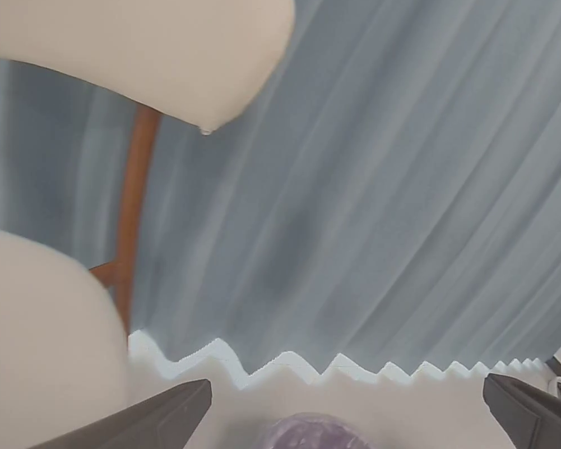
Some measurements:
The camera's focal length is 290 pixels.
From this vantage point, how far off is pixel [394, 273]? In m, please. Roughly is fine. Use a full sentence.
The distance between the lens and pixel [394, 273] is 0.65 m.
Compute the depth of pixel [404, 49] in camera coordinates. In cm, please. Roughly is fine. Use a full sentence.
Pixel [404, 49] lies at roughly 42 cm from the camera.
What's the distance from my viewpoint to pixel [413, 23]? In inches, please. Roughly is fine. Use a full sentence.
Pixel [413, 23] is at a depth of 16 in.
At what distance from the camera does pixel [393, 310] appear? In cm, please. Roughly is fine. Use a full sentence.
The distance between the lens and pixel [393, 310] is 79 cm.
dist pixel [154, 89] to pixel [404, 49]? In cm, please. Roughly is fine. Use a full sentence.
The distance from pixel [154, 89] to pixel [404, 49] is 41 cm.
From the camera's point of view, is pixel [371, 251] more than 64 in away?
no
